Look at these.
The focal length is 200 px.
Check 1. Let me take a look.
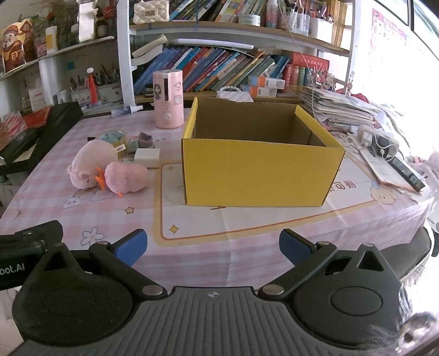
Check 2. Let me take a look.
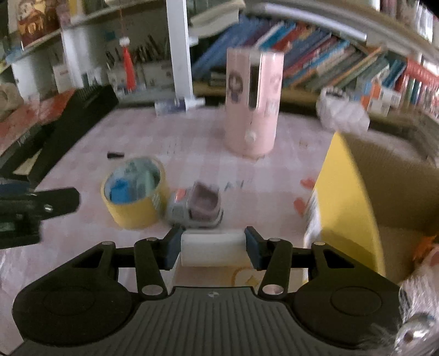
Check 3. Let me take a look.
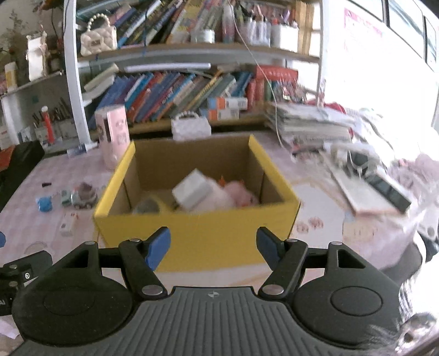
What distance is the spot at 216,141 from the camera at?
approximately 392 mm

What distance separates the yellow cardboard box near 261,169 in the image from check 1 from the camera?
approximately 277 mm

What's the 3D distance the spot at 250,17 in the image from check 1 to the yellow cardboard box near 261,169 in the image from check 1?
approximately 636 mm

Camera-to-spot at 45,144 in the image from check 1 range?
approximately 466 mm

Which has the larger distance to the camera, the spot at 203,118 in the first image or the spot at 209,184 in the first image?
the spot at 203,118 in the first image

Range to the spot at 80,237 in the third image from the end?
approximately 259 mm

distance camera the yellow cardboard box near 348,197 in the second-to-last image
approximately 117 mm

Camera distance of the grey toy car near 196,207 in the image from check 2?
approximately 203 mm

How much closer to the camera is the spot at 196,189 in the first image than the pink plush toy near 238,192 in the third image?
51 mm

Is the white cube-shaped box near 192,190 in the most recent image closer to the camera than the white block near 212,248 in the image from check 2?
nope

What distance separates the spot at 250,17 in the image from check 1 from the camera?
approximately 548 mm

